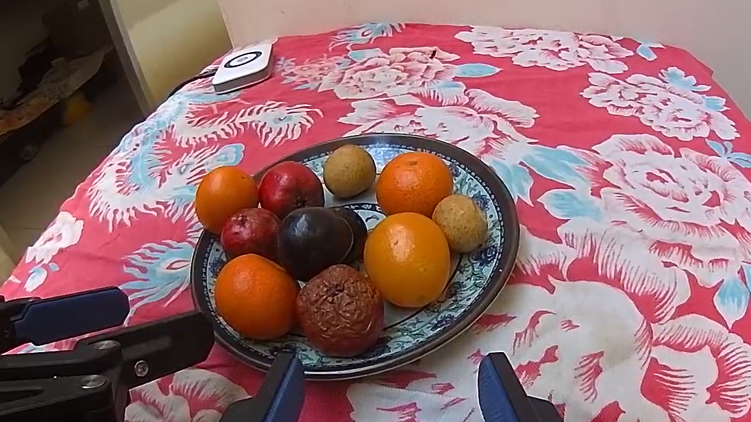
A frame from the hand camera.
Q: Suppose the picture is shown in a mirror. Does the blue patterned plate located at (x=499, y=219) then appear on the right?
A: no
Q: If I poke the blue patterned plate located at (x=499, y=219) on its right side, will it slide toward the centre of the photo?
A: yes
